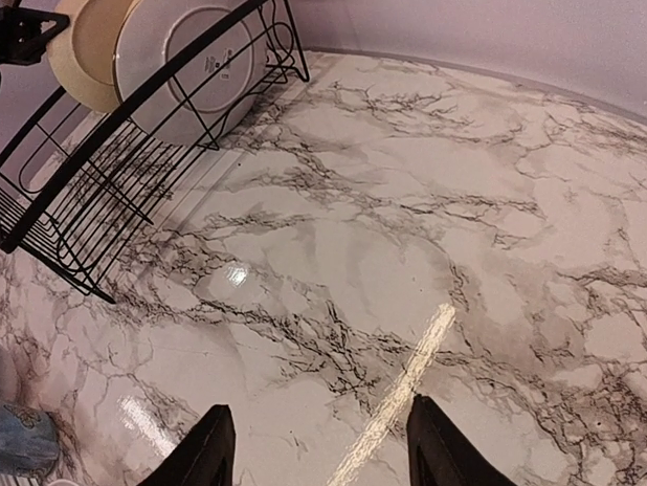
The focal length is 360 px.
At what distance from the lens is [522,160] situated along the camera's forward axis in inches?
12.09

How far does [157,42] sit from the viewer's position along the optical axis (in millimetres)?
305

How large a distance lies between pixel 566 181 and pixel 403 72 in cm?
25.1

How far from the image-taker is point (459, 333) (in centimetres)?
24.8

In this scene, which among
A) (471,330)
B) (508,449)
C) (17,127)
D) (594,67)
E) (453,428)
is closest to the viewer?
(453,428)

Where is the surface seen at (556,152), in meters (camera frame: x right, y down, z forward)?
(0.232, -0.089, 0.300)

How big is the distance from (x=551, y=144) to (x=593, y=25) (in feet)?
0.505

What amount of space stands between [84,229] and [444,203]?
48.5 cm

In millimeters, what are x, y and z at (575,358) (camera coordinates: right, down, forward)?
(182, 84, 209)

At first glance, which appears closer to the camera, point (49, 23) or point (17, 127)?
point (49, 23)

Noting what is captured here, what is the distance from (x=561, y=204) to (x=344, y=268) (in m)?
0.204

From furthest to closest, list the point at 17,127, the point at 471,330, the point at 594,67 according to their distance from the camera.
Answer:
the point at 17,127 → the point at 594,67 → the point at 471,330

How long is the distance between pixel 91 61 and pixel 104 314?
298mm

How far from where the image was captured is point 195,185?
421 mm

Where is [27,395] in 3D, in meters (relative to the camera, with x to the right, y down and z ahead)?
(-0.380, 0.199, 0.327)

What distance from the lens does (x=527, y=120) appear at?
33.1cm

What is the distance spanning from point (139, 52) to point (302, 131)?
8.18 inches

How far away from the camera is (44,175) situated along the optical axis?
635mm

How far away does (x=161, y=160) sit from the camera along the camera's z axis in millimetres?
478

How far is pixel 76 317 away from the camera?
14.46 inches

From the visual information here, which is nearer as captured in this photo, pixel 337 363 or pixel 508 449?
pixel 508 449

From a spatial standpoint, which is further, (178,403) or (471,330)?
(178,403)

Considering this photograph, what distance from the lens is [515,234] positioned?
0.273m
